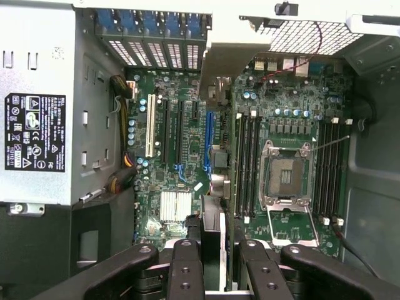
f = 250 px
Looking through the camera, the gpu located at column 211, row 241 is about 120 mm away.
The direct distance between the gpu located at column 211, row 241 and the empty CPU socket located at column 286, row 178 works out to 267 mm.
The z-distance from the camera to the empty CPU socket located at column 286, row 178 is 358 mm.
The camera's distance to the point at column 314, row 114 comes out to 356 mm.
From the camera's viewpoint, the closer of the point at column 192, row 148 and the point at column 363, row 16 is the point at column 363, row 16.
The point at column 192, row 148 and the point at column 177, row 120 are 47 mm apart.
